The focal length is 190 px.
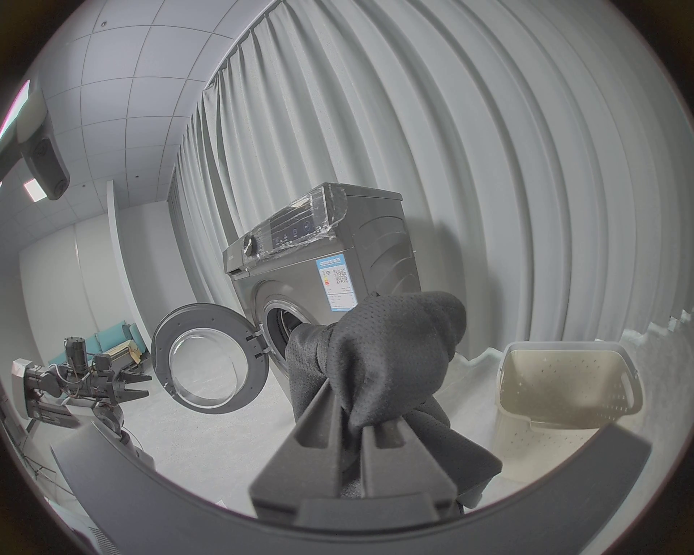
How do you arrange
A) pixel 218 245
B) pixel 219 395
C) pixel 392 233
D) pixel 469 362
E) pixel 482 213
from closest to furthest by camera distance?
pixel 392 233 → pixel 219 395 → pixel 482 213 → pixel 469 362 → pixel 218 245

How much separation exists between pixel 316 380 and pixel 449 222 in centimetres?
80.3

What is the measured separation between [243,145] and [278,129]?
17.19 inches

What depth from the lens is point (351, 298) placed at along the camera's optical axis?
35.1 cm

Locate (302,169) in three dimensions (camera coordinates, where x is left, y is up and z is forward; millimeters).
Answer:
(275, 652, 1028)

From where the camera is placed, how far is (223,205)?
1456 mm

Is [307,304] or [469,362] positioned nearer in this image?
[307,304]

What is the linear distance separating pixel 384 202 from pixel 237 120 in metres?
1.610

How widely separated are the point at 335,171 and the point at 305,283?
793 mm

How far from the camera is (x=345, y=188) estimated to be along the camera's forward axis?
345 millimetres

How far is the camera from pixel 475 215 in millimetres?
674

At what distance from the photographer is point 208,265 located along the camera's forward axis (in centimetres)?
217.9

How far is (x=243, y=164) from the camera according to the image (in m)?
1.216

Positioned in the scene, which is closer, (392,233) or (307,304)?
(307,304)

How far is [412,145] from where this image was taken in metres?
0.702

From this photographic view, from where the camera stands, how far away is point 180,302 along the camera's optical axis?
3.102 metres

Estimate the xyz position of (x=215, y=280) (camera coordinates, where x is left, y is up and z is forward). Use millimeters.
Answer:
(1759, -51, 2185)

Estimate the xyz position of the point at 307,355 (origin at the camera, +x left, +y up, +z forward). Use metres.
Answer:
(0.020, -0.039, 0.089)

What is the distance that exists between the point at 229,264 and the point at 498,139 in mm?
1097

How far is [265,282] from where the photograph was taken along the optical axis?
53.2 centimetres

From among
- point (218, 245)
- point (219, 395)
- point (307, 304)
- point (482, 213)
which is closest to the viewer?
point (307, 304)

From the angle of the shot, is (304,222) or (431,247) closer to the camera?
(304,222)

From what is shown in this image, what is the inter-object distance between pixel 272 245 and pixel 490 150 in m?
0.831
